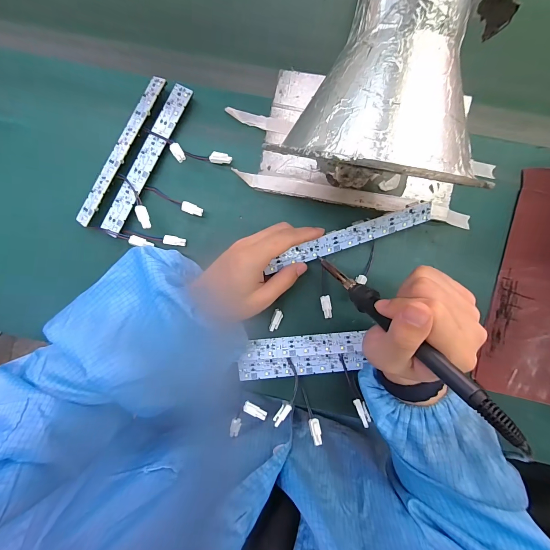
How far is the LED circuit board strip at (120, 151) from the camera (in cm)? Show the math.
Edges: (161, 77), (79, 224)
True span across the view ≈ 19.6 cm
Span in pixels = √((161 - 79)² + (224 - 77)²) = 168 px
Focal length ≈ 290 px
Distance = focal length · true span / span in pixels = 290 · 19.6 / 168 = 33.8 cm
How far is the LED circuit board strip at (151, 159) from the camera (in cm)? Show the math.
Edges: (185, 87), (107, 232)
True span across the view ≈ 19.3 cm
Span in pixels = √((185 - 107)² + (232 - 87)²) = 165 px
Distance = focal length · true span / span in pixels = 290 · 19.3 / 165 = 33.9 cm
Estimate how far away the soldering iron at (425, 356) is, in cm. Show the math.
Edges: (318, 258), (527, 442)
True span across the view ≈ 22.0 cm
Span in pixels = √((527 - 318)² + (442 - 258)²) = 278 px
Distance = focal length · true span / span in pixels = 290 · 22.0 / 278 = 22.9 cm
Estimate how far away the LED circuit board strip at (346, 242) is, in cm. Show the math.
Edges: (268, 265), (431, 209)
True span across the view ≈ 18.3 cm
Span in pixels = √((431 - 268)² + (265 - 209)²) = 172 px
Distance = focal length · true span / span in pixels = 290 · 18.3 / 172 = 30.9 cm
